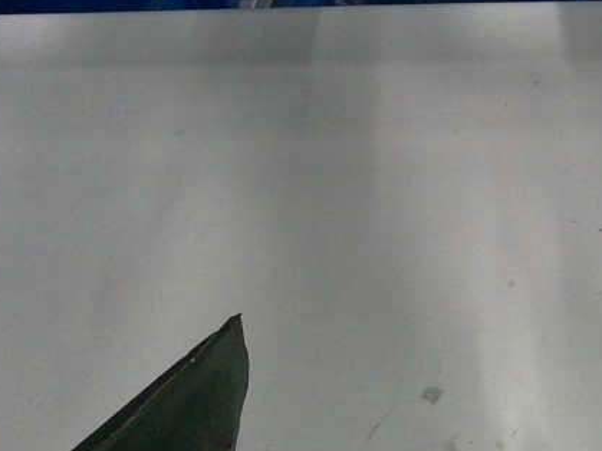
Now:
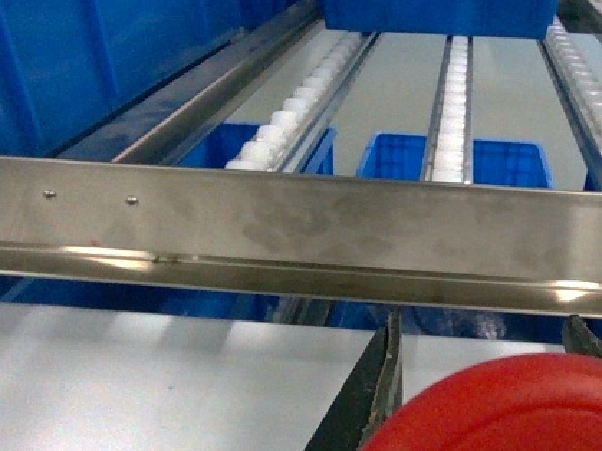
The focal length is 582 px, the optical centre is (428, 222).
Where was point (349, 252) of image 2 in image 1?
out of view
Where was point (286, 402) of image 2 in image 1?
[74, 140]
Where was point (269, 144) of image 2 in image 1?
out of view
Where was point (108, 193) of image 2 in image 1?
out of view
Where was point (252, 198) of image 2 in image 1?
out of view
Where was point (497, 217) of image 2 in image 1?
out of view
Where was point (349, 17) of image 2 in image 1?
out of view
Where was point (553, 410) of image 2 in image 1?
on the gripper
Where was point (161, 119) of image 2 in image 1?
out of view
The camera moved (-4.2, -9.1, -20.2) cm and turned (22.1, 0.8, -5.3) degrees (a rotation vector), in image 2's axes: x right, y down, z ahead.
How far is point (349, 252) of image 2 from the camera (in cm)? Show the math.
Match in image 1: out of view, so can't triangulate
Depth by eye ~ 37.3 cm
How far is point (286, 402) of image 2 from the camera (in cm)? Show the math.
Match in image 1: (74, 140)
Lens distortion: small
With the camera's turn undone = (74, 140) rotated by (-22.1, -0.8, 5.3) degrees = (58, 334)
Disparity in x = 58 - 286 = -228 px
Pixels from centre = 58 - 428 = -370 px
Depth = (focal length * move right - pixels from centre * move ahead) / disparity = (582 * (-4.2) - (-370) * (-20.2)) / (-228) = (-2444.4 - 7474) / (-228) = -9918.4 / (-228) = 43.5 cm
